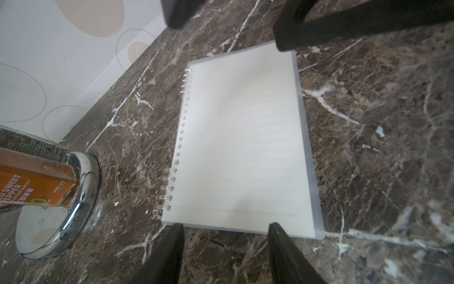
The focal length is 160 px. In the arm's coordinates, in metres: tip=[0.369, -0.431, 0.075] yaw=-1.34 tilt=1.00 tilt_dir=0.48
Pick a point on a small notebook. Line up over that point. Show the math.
Small notebook: at (242, 184)
Where the gripper would land: (247, 231)
Offset right in the picture ≈ -0.002 m
Offset up in the picture ≈ 0.039 m
Picture right, in the arm's axes = (cos(yaw), sin(yaw)) = (cos(-1.34), sin(-1.34)) = (0.229, -0.973)
Picture up, in the arm's axes = (-sin(yaw), cos(yaw)) = (0.973, 0.229)
Move = offset right × picture right + offset up × picture up = -0.002 × (0.229, -0.973) + 0.039 × (0.973, 0.229) = (0.037, 0.011) m
New position = tip + move = (0.369, -0.431) + (0.037, 0.011) = (0.406, -0.420) m
Length of the move = √(0.037² + 0.011²) = 0.039 m
Lined up before the move (within 0.02 m)? 0.039 ≥ 0.02, so no
